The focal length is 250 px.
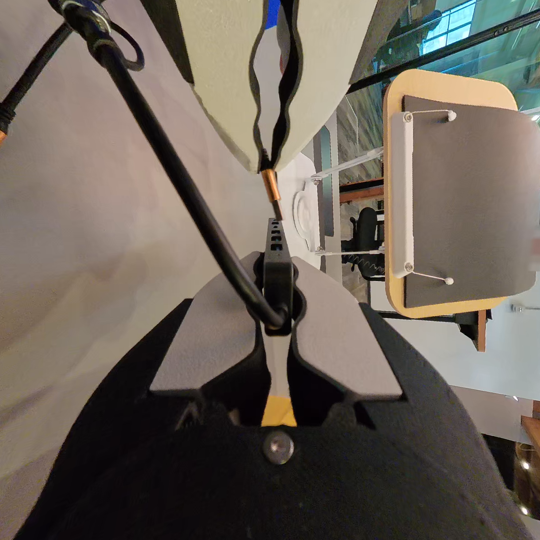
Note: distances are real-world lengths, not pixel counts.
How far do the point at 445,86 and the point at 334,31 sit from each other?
38.7cm

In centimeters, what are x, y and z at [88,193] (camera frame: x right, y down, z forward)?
(-12.1, -5.1, 17.0)

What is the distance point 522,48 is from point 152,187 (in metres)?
6.226

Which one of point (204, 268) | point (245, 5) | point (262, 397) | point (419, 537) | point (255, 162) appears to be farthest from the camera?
point (262, 397)

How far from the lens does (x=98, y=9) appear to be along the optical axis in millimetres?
81

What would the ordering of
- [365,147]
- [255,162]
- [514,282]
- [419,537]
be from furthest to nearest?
[365,147]
[514,282]
[255,162]
[419,537]

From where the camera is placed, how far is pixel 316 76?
0.323ft

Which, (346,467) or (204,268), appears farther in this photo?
(204,268)

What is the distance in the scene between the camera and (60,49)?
161mm

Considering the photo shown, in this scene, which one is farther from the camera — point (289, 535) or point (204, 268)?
point (204, 268)

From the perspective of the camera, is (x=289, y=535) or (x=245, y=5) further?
(x=245, y=5)

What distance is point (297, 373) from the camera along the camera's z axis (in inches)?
2.75

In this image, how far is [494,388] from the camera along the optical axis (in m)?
3.693

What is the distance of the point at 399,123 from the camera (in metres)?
0.319

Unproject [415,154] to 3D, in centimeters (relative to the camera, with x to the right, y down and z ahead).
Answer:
(19.8, -15.7, 33.7)

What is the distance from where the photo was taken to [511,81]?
3860 millimetres

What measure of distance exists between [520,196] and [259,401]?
0.513 metres

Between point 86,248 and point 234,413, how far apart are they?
164 millimetres

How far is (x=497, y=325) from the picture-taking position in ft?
11.858

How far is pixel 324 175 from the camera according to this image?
457 millimetres

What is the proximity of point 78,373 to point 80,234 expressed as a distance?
0.295 feet

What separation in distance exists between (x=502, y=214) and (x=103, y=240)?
532 millimetres

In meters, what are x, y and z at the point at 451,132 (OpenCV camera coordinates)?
(0.260, -0.195, 0.351)
